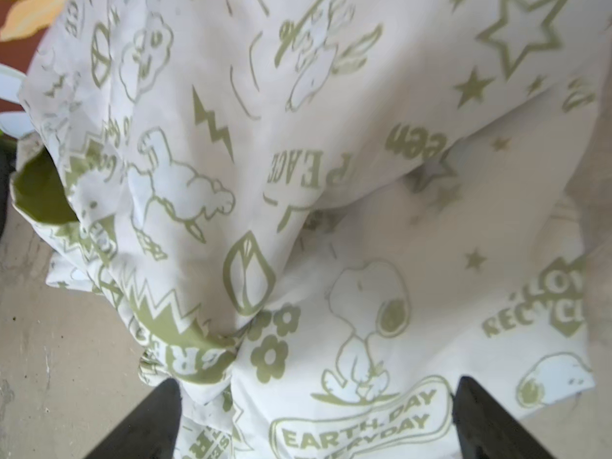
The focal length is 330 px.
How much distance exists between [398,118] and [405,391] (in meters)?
0.098

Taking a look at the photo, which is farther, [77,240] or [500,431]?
[77,240]

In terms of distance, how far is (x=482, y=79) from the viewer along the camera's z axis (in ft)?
0.352

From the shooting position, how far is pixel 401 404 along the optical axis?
0.455 ft

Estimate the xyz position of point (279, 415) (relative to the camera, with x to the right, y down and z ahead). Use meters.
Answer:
(-0.010, 0.069, 0.136)

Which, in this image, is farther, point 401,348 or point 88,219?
point 88,219

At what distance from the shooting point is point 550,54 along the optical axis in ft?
0.331

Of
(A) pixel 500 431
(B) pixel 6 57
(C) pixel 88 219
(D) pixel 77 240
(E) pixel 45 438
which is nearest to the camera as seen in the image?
(A) pixel 500 431

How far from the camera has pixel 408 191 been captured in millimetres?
133

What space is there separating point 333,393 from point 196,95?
0.121 metres

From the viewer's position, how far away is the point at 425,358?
126mm

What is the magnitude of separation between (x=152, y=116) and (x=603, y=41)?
16.3cm

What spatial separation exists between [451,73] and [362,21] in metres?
0.033

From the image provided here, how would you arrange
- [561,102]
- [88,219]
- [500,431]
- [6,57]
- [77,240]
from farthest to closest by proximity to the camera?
[6,57], [77,240], [88,219], [561,102], [500,431]

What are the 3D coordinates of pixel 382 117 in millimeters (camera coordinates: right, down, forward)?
(25, -35, 106)

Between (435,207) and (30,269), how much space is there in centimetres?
44.7

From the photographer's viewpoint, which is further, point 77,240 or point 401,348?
point 77,240

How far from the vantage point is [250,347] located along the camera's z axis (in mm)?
141

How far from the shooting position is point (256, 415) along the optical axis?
0.142m

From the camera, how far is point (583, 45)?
0.327ft

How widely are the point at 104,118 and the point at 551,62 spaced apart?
0.671ft

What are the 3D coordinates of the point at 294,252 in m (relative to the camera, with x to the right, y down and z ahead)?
(-0.005, 0.009, 0.138)

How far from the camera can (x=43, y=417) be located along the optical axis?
336 mm
